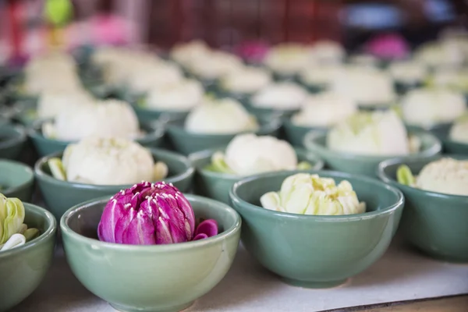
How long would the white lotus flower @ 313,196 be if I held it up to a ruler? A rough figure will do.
About 0.07 m
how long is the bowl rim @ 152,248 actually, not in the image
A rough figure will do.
About 0.11 m
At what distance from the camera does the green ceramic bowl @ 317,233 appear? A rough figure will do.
About 0.58 m
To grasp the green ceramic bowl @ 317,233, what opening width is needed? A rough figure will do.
About 0.10 m
